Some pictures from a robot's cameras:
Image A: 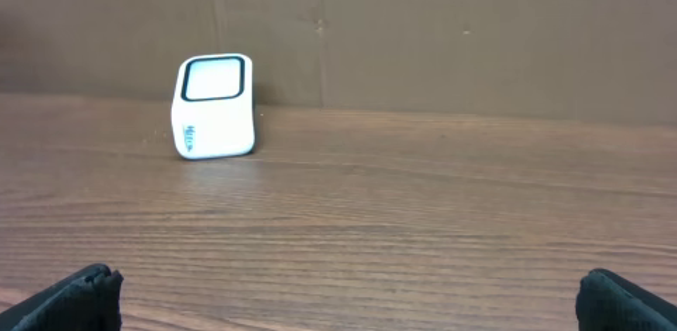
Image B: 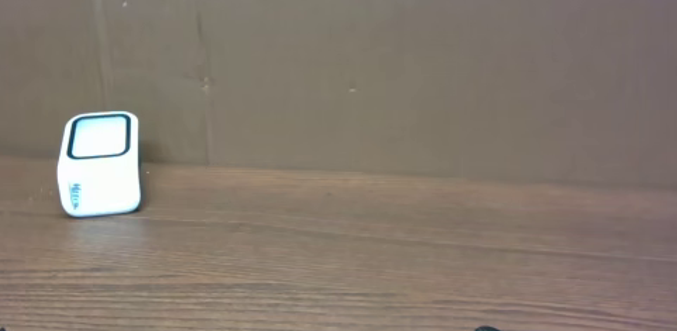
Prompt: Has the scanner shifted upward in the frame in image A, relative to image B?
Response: yes

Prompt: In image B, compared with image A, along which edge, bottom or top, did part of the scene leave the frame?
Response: bottom

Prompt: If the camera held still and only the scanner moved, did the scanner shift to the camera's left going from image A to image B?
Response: yes

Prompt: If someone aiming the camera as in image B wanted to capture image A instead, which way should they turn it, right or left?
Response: left

